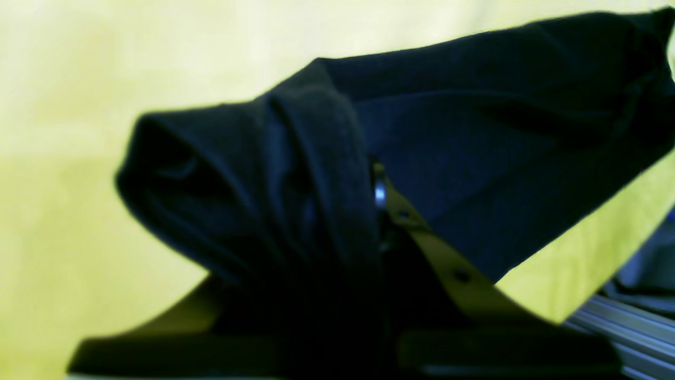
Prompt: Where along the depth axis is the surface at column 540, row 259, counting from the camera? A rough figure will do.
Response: 28 centimeters, roughly.

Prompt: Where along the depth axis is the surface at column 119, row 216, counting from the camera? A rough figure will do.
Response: 13 centimeters, roughly.

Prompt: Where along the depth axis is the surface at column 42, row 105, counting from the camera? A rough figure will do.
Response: 11 centimeters, roughly.

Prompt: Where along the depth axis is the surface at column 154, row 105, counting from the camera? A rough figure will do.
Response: 13 centimeters, roughly.

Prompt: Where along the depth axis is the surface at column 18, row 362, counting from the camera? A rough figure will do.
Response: 12 centimeters, roughly.

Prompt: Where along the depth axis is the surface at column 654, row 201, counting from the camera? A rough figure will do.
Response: 41 centimeters, roughly.

